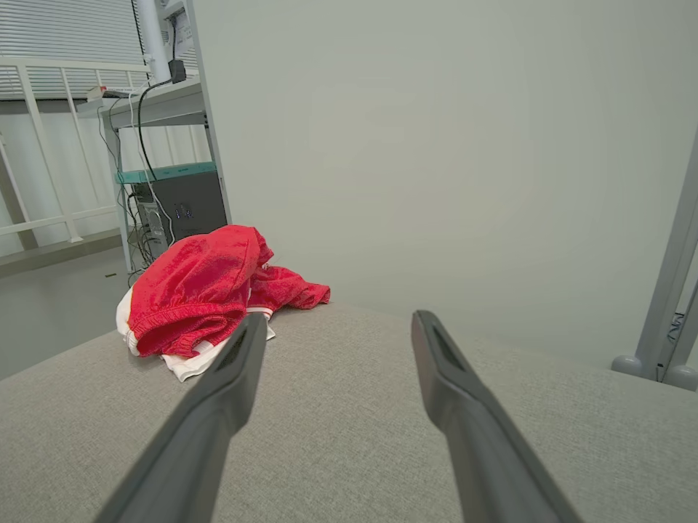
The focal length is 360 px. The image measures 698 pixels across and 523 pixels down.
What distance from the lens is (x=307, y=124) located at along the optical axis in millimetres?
793

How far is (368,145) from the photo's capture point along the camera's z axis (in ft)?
2.381

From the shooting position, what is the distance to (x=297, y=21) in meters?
0.735

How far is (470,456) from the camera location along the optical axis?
6.5cm

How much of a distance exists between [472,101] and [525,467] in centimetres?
63.6

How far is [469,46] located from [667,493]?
60.3 cm

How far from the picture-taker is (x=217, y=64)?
89.5 cm

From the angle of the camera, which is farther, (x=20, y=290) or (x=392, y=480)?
(x=20, y=290)

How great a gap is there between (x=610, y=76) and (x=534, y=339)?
413 mm

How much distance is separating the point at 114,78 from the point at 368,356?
2.567 meters

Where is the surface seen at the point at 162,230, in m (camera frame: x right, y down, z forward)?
(-0.898, -0.149, 1.699)

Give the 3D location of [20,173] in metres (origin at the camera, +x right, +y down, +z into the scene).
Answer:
(-1.794, -0.484, 1.879)

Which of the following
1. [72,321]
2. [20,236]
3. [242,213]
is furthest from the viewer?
[20,236]

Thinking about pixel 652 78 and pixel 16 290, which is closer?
pixel 652 78

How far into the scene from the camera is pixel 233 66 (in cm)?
86.7

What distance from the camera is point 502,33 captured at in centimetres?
55.3

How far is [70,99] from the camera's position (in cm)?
198.8

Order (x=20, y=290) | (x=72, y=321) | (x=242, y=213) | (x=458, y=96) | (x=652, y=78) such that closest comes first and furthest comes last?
1. (x=652, y=78)
2. (x=458, y=96)
3. (x=242, y=213)
4. (x=72, y=321)
5. (x=20, y=290)

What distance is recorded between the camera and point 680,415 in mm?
278

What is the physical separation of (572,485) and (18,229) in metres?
2.569

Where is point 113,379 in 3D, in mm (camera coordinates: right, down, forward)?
(-246, 123, 352)

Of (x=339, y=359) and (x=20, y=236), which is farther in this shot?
(x=20, y=236)

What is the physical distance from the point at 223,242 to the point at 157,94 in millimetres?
957
